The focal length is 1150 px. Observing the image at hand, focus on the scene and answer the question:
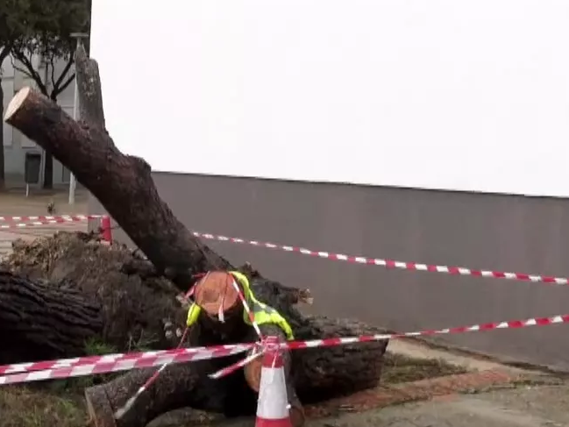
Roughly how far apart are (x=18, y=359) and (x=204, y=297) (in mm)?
1184

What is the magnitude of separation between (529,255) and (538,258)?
7 cm

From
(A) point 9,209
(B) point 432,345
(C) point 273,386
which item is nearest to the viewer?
(C) point 273,386

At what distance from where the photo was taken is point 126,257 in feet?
24.6

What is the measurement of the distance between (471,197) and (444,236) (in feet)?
1.26

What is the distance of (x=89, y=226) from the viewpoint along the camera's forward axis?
39.8ft

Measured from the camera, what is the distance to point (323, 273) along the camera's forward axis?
10.6 metres

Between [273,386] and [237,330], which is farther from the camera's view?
[237,330]

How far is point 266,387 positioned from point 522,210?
4.50 meters

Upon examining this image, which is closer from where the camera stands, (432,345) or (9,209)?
(432,345)

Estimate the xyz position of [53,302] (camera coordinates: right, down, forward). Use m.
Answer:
(-1.35, 0.52, 6.66)

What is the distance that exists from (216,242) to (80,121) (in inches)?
204

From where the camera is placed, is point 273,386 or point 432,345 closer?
point 273,386

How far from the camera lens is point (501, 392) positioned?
803 centimetres

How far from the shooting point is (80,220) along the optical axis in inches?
718

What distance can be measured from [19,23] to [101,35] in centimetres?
1716

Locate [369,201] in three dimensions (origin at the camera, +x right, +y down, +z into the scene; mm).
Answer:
(705, -101, 10137)

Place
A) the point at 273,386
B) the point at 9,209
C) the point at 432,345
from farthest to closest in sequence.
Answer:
the point at 9,209 → the point at 432,345 → the point at 273,386

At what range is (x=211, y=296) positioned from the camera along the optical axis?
611 centimetres

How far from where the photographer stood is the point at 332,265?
411 inches

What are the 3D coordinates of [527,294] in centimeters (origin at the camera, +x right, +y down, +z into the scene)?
(177, 61, 899)

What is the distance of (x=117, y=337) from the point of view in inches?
274

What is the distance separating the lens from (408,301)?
9854mm
